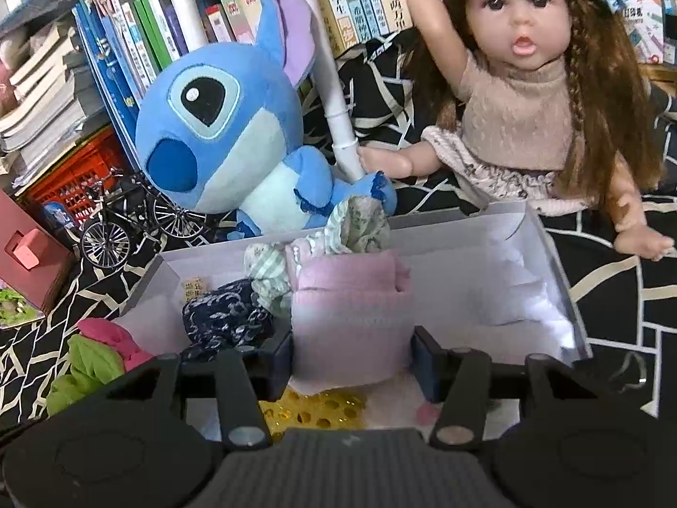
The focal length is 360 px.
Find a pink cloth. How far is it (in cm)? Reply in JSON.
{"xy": [352, 302], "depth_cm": 12.4}
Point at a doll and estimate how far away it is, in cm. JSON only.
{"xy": [525, 40], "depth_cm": 16.2}
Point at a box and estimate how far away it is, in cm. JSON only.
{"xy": [437, 237], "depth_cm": 23.0}
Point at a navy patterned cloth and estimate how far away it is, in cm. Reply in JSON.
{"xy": [227, 317], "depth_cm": 19.5}
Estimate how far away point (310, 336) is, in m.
0.123
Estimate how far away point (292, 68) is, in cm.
22.2
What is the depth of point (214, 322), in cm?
19.5
